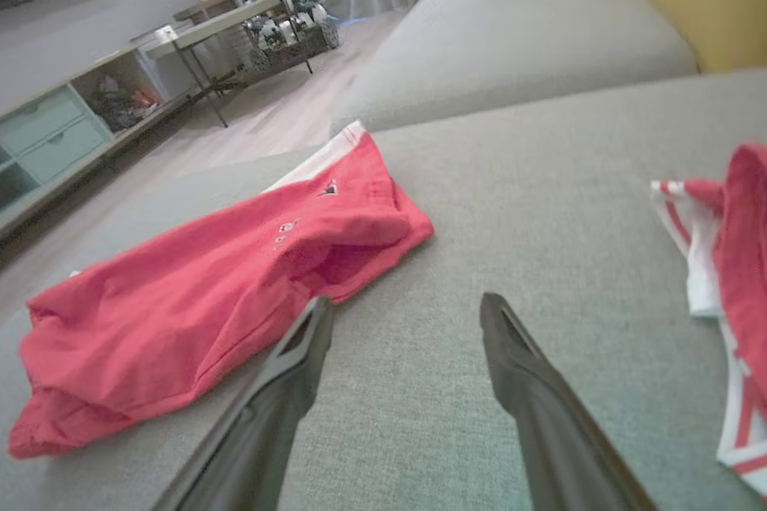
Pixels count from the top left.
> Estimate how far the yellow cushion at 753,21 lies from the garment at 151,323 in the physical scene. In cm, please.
62.2cm.
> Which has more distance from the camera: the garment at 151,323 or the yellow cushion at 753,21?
The yellow cushion.
